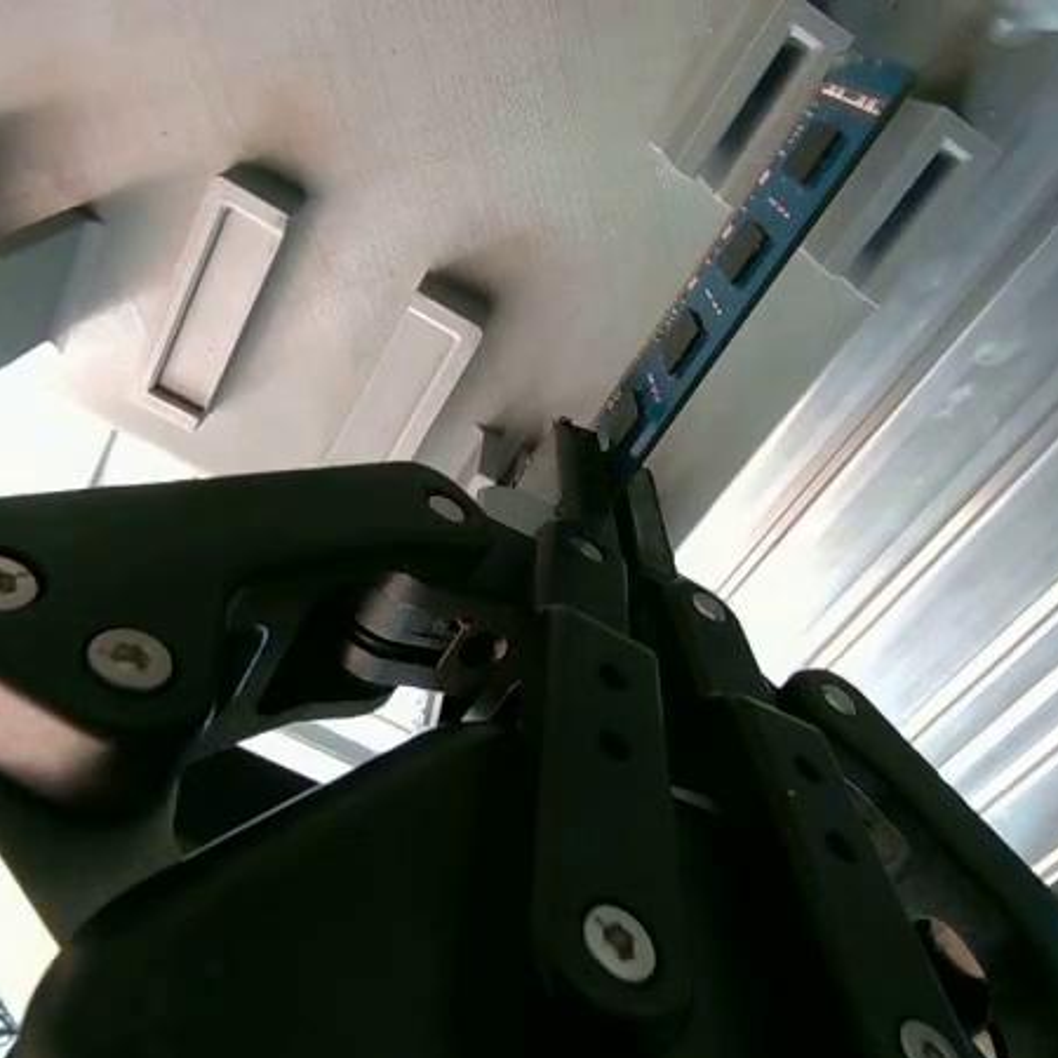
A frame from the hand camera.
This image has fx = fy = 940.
To grasp the grey fixture block at column 245, row 212, what opening width is needed?
Somewhere near 1.7 cm.
Depth estimate for the grey fixture block at column 245, row 212, please.
The grey fixture block at column 245, row 212 sits about 19.4 cm away.
Check the length of the grey fixture block at column 245, row 212.
It's 6.1 cm long.
